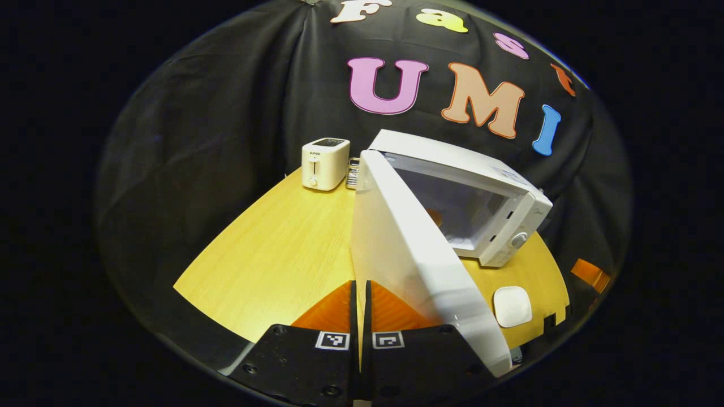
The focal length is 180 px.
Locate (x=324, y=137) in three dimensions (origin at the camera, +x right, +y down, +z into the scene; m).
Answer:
(-0.170, -0.357, 0.756)

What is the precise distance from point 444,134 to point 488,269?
56.1cm

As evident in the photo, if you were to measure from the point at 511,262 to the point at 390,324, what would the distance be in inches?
20.93

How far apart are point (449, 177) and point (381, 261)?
0.201m

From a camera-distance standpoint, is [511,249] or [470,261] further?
[470,261]

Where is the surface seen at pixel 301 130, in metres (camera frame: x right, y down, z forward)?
(-0.282, -0.401, 0.740)

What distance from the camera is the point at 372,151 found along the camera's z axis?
0.278 meters

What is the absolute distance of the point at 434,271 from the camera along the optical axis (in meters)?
0.098

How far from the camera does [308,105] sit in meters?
0.678

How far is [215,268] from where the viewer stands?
0.894 feet

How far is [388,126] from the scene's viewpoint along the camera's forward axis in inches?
26.19

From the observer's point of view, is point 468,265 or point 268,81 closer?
point 468,265

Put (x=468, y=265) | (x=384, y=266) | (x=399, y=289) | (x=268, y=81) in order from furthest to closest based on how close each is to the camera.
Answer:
(x=268, y=81) → (x=468, y=265) → (x=384, y=266) → (x=399, y=289)

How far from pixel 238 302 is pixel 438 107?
869 millimetres

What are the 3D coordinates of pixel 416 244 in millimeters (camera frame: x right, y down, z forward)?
(38, 29, 118)

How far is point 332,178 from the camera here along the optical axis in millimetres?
601

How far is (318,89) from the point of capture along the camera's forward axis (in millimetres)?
632

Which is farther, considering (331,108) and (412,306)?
(331,108)

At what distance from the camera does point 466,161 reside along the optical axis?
301 millimetres

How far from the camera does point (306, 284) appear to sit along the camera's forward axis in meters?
0.308

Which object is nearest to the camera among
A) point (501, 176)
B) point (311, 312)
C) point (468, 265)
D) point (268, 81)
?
point (311, 312)

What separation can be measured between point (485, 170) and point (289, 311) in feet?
1.508

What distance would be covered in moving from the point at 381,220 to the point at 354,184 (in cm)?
48.3
